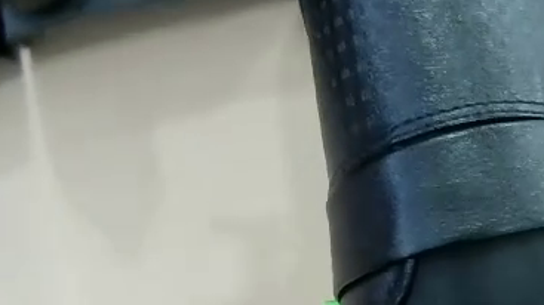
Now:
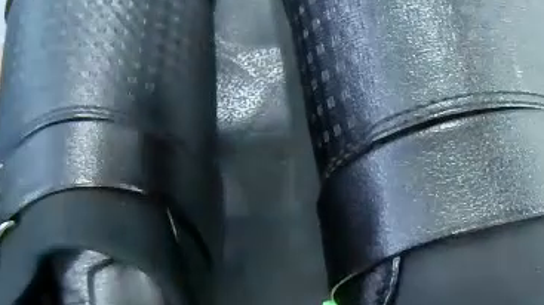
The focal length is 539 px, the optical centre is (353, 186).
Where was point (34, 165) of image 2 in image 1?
out of view
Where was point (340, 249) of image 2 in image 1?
on the gripper
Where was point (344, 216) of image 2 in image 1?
on the gripper
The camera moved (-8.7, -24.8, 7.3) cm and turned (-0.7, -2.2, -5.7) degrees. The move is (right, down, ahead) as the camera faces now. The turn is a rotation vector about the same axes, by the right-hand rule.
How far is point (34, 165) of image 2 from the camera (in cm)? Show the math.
In image 1: out of view, so can't triangulate
Estimated depth ≈ 13.2 cm
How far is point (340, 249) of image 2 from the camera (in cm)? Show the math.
In image 1: it moves with the camera, so can't triangulate
Estimated depth ≈ 10.5 cm
